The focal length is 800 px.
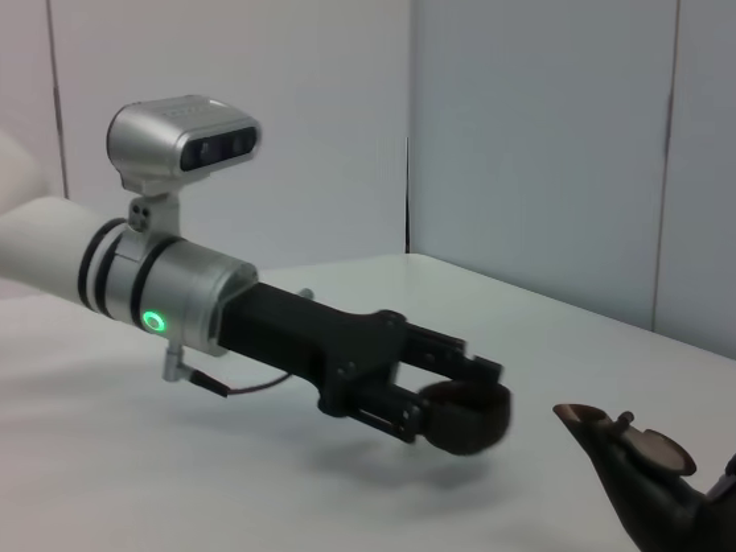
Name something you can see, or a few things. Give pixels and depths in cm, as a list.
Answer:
- bench [151,497]: 41.4 cm
- teacup [463,419]: 38.4 cm

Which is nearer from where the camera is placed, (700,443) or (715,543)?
(715,543)

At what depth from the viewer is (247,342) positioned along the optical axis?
42.0 cm

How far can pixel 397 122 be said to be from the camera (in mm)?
975

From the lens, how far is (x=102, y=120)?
81.5 centimetres

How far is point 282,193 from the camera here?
92.6cm

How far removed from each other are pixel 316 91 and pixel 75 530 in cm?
63.2

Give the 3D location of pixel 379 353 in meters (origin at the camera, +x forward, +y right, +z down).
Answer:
(0.404, 0.006, 0.039)

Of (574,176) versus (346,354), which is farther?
(574,176)

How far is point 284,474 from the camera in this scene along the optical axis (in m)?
0.44

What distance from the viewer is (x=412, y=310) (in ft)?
2.51

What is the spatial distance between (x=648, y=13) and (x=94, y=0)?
510 millimetres

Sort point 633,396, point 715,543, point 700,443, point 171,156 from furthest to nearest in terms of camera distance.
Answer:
point 633,396 → point 700,443 → point 171,156 → point 715,543

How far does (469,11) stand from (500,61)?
0.07 m

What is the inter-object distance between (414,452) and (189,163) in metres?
0.21

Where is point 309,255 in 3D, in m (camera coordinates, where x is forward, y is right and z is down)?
(0.963, -0.070, -0.025)

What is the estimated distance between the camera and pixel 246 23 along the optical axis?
33.88 inches

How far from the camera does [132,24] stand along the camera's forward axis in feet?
2.65
